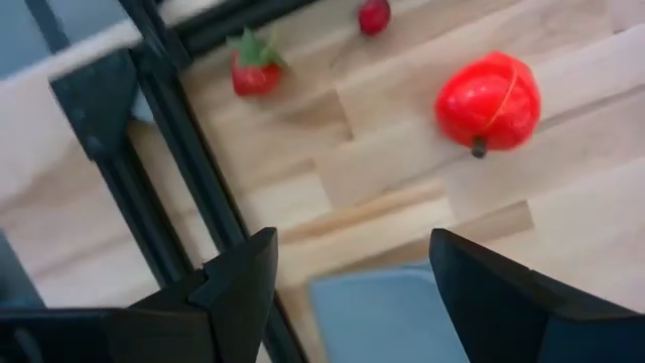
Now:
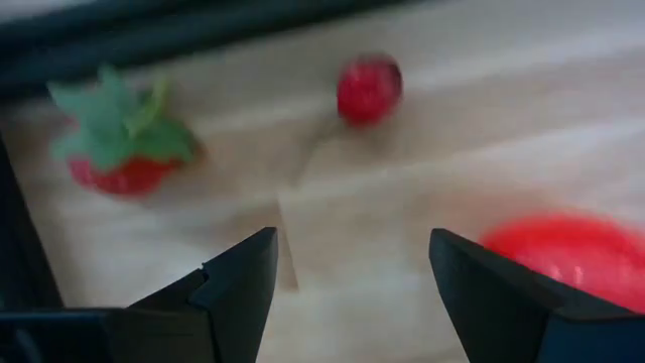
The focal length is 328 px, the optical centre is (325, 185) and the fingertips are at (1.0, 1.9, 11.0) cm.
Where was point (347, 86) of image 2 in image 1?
[362, 13]
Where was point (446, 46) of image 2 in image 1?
out of view
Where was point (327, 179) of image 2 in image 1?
[359, 71]
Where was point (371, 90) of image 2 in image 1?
[375, 13]
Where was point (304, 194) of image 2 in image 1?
[349, 82]
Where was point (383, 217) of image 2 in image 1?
[392, 87]
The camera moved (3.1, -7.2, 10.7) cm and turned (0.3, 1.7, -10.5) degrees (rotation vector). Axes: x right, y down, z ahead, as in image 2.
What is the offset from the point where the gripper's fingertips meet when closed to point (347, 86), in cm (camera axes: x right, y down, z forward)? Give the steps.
Match in image 1: (362, 13)
Lens distortion: small
Corrected for the turn = (362, 13) rotated by (-0.3, -1.7, 10.5) degrees = (382, 25)
Parallax in y = 25 - 86 = -61 px
Pixels from centre = 25 - 185 = -160 px
Depth = (focal length · move down - pixels from centre · move ahead) / parallax = (328 · (-7.2) - (-160) · 10.7) / (-61) = (-2361.6 - (-1712)) / (-61) = -649.6 / (-61) = 10.6 cm
Right of the camera = (x - centre x) · depth / focal length = (347 - 325) · 10.6 / 328 = 0.7 cm
Down from the camera = (y - centre y) · depth / focal length = (86 - 185) · 10.6 / 328 = -3.2 cm
Offset = (right, down, depth) - fingertips = (0.7, -3.2, 10.6) - (1.0, 1.9, 11.0) = (-0.3, -5.1, -0.4) cm
If I closed now, would that point be between the fingertips? no
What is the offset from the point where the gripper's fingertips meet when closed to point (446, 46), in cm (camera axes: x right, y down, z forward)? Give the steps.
Match in image 1: out of view, so can't triangulate
Estimated depth ≈ 11.5 cm
Right of the camera = (x - centre x) · depth / focal length = (446 - 325) · 11.5 / 328 = 4.2 cm
Down from the camera = (y - centre y) · depth / focal length = (46 - 185) · 11.5 / 328 = -4.9 cm
Offset = (right, down, depth) - fingertips = (4.2, -4.9, 11.5) - (1.0, 1.9, 11.0) = (3.2, -6.8, 0.5) cm
If I closed now, would that point be between the fingertips? no
